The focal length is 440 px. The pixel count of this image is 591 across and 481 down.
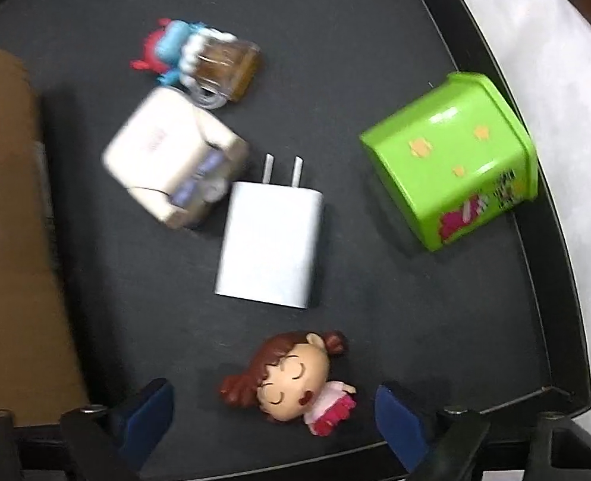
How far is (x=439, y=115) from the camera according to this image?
138 mm

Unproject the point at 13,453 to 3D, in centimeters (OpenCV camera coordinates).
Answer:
(-5.3, 3.9, 6.4)

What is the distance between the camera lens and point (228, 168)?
16.8 centimetres

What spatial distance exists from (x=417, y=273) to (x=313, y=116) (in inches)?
3.15

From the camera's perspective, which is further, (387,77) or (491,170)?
(387,77)

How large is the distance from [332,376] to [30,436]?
122 mm

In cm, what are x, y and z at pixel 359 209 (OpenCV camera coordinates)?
(2.6, -1.3, 18.1)

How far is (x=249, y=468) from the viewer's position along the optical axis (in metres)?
0.17

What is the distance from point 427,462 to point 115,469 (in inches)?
2.16

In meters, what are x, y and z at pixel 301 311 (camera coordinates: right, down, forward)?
(0.002, 0.028, 0.177)

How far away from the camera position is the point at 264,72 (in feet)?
0.64

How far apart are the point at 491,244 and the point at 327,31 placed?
0.12 meters

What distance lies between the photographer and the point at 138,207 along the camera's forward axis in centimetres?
19.7

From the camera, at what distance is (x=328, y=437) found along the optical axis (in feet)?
0.55

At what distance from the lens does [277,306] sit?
0.18 m

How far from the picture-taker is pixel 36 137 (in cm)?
19.1

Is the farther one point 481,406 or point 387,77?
point 387,77

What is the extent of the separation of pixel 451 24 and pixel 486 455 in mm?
172

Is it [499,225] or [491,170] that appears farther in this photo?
[499,225]

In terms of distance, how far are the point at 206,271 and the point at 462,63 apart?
14.7 cm

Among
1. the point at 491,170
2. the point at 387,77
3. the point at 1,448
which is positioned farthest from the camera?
the point at 387,77

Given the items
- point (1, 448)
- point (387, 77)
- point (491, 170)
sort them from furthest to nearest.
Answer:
point (387, 77) > point (491, 170) > point (1, 448)

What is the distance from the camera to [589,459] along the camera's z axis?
0.07 meters
